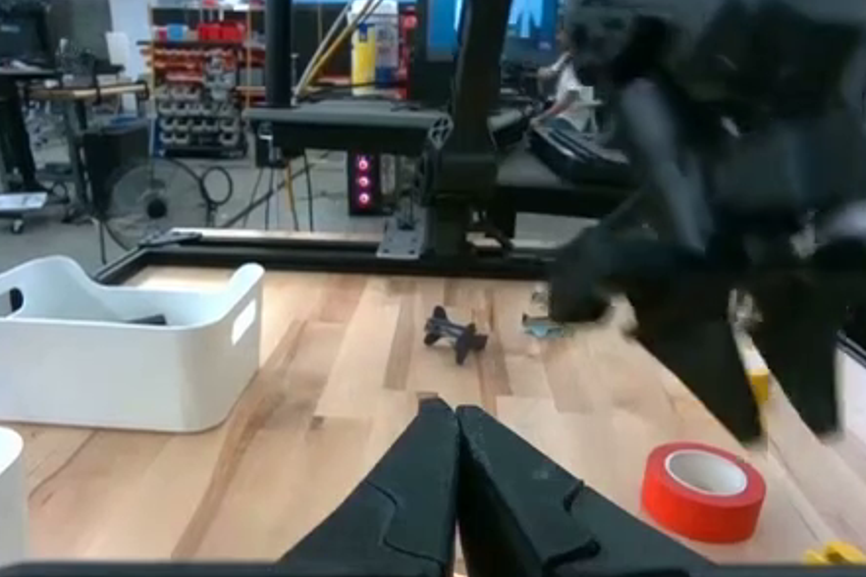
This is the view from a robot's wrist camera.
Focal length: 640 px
The gap from the gripper tips to the orange-red tape roll located at (702, 497) is around 31.2 centimeters.
